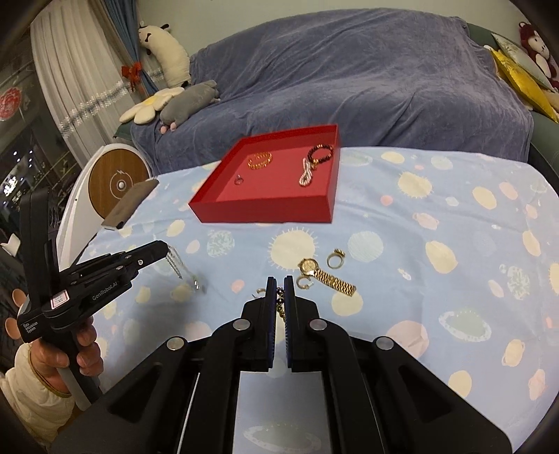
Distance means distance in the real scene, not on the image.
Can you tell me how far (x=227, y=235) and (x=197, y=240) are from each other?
61 millimetres

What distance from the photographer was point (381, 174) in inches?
13.19

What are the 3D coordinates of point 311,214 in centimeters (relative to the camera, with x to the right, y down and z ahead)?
(4.3, -1.7, 28.9)

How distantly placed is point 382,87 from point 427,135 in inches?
10.72

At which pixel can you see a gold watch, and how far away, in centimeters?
[327,276], 24.1 centimeters

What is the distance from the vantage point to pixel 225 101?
1.142 m

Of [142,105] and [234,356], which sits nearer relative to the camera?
[234,356]

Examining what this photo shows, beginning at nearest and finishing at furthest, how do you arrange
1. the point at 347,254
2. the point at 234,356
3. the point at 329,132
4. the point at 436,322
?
the point at 234,356, the point at 436,322, the point at 347,254, the point at 329,132

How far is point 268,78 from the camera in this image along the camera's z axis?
3.445 feet

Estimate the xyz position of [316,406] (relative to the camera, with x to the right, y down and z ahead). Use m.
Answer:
(0.033, 0.167, 0.145)

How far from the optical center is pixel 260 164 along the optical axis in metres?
0.456

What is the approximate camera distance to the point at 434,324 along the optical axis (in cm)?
16.0

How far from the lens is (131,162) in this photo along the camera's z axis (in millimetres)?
1046

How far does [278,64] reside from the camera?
980 mm

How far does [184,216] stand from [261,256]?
0.218 m

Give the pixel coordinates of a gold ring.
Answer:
(335, 260)

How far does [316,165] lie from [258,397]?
1.269 feet

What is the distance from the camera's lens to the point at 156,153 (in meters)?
1.131

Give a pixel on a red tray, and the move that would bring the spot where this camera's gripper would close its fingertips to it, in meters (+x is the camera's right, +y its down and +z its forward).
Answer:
(266,211), offset (-0.021, -0.058, 0.181)

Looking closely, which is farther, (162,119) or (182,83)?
(182,83)
